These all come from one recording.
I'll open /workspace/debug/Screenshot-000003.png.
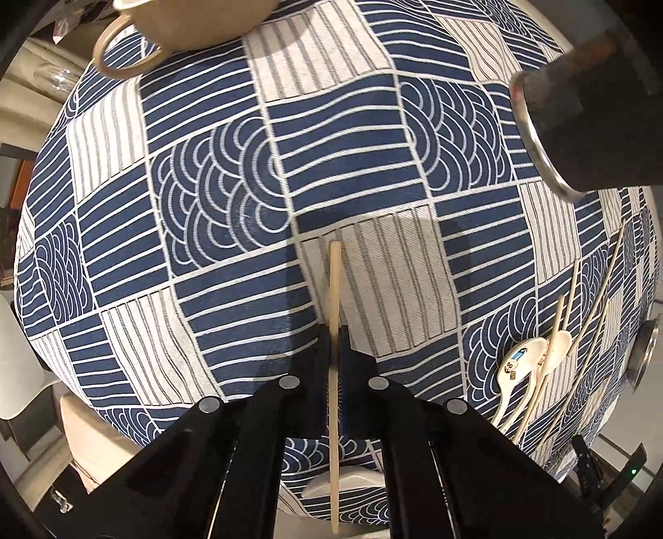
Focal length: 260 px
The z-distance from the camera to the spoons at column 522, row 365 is 13 cm.
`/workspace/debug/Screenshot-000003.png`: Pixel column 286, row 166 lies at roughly 12 cm from the camera.
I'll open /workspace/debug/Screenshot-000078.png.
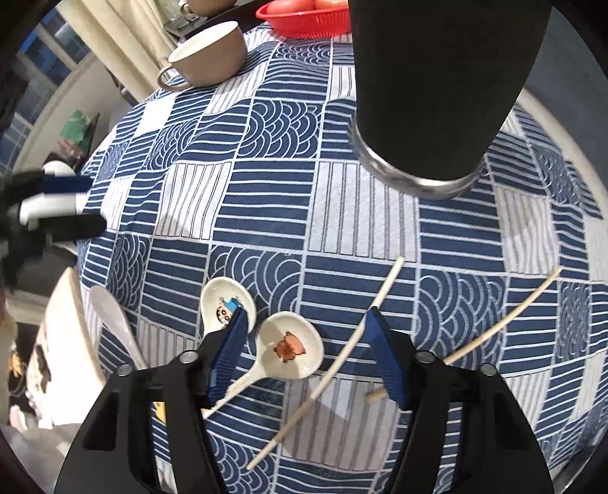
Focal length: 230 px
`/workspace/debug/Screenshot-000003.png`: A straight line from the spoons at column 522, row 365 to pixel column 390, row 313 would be 12 cm long.
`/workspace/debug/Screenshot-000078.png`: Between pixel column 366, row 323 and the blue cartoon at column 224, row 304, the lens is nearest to pixel column 366, row 323.
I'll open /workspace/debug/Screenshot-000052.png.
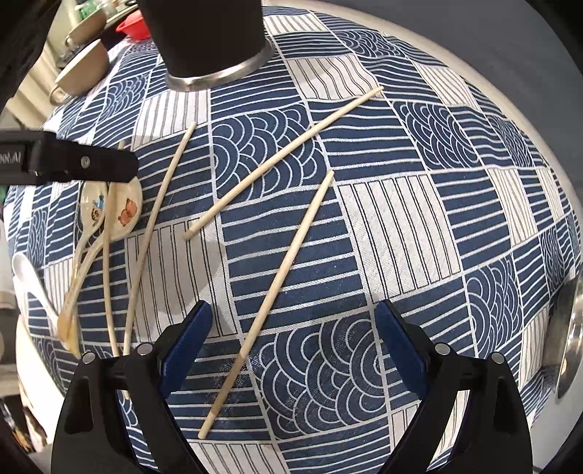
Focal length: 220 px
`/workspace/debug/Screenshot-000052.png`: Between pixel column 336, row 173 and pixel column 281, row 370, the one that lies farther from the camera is pixel column 336, row 173.
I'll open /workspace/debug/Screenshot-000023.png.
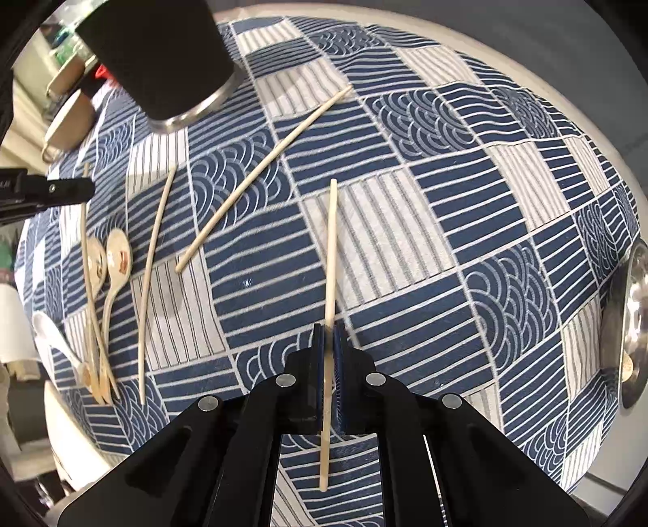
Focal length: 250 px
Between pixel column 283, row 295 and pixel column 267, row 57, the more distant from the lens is pixel column 267, row 57.
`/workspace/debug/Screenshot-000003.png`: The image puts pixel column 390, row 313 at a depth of 13 cm.
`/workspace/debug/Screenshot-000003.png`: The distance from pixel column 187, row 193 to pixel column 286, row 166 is 5 cm.
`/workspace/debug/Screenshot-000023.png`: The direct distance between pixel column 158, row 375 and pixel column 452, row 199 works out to 24 cm.
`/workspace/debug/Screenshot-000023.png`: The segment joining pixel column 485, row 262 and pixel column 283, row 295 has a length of 13 cm.
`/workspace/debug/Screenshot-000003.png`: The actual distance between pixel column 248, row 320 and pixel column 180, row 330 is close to 4 cm.
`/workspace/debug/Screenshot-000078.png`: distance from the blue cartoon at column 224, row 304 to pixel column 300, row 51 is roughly 31 cm
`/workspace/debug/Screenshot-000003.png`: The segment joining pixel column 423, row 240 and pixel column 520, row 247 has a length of 7 cm.
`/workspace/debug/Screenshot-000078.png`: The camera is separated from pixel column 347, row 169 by 17 cm.
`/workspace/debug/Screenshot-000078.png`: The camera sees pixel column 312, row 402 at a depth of 13 cm.
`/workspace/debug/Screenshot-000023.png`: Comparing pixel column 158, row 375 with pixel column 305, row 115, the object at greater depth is pixel column 305, row 115.
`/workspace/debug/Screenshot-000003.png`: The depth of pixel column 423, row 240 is 12 cm.
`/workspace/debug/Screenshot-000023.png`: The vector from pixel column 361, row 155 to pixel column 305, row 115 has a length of 6 cm.
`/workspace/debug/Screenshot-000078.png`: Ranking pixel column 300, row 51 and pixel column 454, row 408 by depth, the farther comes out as pixel column 300, row 51.
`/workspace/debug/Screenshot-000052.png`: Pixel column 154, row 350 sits 7 cm from the camera.
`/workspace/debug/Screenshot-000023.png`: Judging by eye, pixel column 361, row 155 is 15 cm from the camera.
